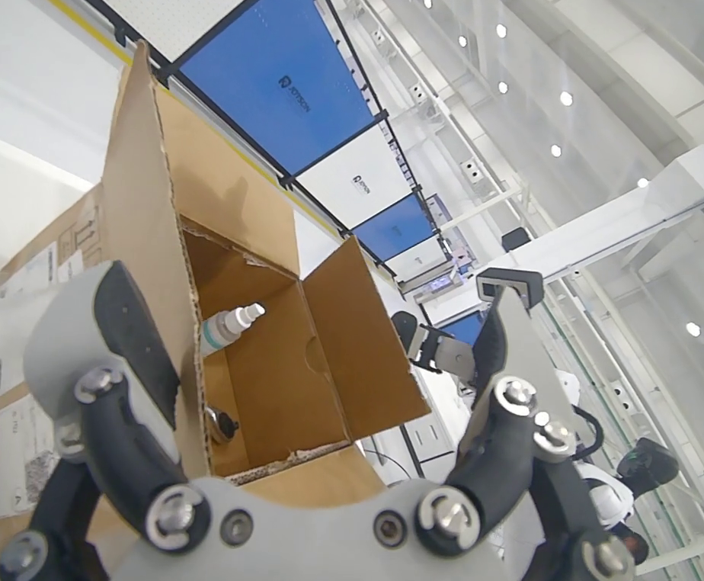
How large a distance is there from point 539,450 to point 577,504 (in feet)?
0.039

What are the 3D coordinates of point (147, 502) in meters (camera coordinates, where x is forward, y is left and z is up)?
(0.061, 0.036, -0.037)

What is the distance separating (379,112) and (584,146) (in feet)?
12.777

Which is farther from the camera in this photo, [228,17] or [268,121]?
[268,121]

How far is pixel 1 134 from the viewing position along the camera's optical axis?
100.9 cm

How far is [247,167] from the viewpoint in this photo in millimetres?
444

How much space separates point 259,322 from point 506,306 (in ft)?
1.478

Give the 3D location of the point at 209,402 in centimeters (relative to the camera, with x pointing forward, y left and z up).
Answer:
(47.0, 18.8, -15.0)

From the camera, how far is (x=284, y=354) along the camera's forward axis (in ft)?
1.648

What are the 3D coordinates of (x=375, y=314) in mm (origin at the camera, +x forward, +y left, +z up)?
(455, -29, -29)

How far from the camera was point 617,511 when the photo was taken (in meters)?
1.561

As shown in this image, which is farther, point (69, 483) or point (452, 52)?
point (452, 52)

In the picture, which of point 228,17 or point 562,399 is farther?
point 228,17

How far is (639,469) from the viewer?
1692mm

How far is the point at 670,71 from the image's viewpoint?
3812mm

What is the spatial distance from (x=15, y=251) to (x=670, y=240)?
7022 millimetres

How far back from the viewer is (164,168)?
0.605 ft

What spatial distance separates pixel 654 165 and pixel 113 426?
6.055m

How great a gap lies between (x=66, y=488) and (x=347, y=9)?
296.78 inches

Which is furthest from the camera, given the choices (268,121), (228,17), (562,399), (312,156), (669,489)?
(669,489)

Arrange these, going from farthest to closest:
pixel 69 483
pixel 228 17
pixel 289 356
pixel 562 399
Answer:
pixel 228 17, pixel 289 356, pixel 562 399, pixel 69 483

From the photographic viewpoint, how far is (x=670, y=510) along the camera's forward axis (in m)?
5.552

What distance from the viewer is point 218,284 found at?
45.1 cm
